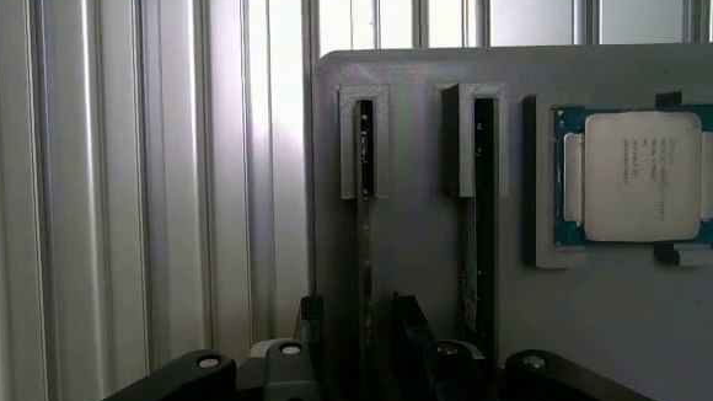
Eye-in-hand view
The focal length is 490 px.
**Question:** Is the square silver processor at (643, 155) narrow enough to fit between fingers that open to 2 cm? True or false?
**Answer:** false

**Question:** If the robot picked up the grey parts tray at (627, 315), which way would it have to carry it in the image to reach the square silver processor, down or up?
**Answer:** up

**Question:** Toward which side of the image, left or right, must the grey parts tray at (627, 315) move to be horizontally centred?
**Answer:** left

